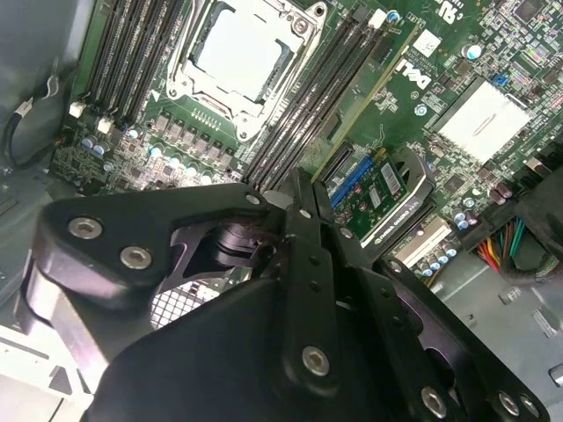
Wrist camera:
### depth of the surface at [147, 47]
22.4 cm

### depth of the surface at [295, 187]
15.2 cm

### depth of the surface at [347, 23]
21.0 cm

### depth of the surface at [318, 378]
6.2 cm

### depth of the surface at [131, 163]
27.2 cm

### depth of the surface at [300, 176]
15.9 cm

